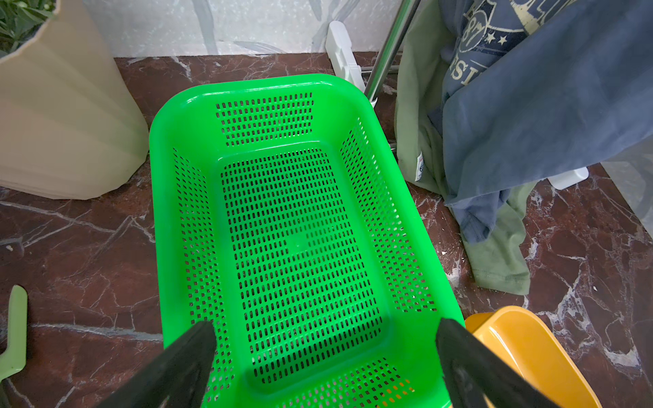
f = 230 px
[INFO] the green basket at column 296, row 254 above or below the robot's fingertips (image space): above
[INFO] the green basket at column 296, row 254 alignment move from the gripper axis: 4 cm to the left, then 11 cm down
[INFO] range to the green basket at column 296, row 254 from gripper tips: 22 cm
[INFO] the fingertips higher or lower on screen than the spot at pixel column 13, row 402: higher
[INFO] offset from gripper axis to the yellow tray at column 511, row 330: 25 cm to the right, then 19 cm down
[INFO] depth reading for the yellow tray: 31 cm
